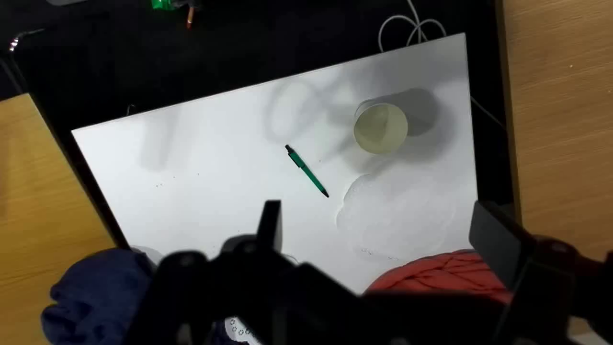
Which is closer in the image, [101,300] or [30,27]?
[101,300]

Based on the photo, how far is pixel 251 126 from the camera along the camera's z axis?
0.67m

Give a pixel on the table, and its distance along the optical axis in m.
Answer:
(220, 163), 0.702 m

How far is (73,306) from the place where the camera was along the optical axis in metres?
0.72

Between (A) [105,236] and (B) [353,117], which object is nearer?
(B) [353,117]

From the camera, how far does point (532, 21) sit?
2.057 ft

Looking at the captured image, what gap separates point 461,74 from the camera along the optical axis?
0.65 metres

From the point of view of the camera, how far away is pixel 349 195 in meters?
0.74

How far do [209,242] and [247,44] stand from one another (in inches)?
31.43

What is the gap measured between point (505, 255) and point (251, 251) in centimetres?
9.4

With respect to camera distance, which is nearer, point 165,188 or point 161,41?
point 165,188

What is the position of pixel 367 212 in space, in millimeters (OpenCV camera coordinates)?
(123, 84, 757)

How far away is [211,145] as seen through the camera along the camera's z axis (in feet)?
2.25

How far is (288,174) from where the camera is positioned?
0.72 m

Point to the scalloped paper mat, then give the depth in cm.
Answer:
[398,216], 76.3 cm

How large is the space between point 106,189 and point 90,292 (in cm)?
20.7

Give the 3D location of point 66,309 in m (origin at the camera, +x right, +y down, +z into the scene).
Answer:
(-0.509, 0.283, 0.735)

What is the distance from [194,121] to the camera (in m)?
0.67

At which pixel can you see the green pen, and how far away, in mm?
[306, 169], 708 mm

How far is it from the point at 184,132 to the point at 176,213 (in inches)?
7.15
